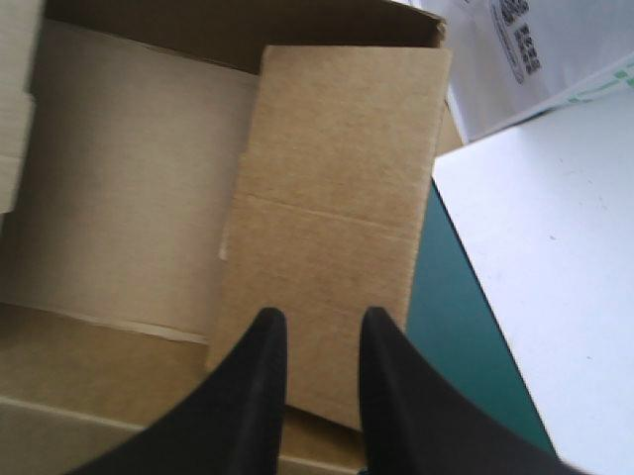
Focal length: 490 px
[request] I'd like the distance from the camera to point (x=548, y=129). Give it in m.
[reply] 0.375 meters
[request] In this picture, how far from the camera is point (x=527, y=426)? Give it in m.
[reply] 0.346 meters
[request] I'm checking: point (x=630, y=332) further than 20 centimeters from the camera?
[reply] yes
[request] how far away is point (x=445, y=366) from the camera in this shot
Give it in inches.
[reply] 13.5 inches
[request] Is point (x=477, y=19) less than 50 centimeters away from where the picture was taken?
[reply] yes
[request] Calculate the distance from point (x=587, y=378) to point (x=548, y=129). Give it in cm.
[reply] 18.5 centimeters
